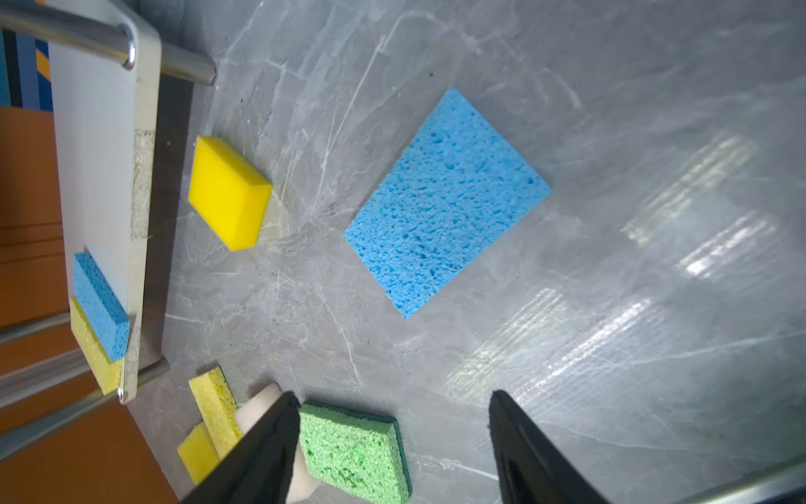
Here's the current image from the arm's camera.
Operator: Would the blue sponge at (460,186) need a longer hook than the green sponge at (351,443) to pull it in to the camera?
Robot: no
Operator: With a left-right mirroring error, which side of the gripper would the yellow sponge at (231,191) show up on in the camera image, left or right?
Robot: right
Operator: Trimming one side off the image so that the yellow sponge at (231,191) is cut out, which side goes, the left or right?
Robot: left
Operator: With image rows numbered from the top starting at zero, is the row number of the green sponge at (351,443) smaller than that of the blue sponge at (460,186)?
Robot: no
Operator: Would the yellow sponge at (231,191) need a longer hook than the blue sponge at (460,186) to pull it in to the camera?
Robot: yes
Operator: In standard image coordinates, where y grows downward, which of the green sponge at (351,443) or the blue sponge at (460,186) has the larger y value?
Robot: the green sponge
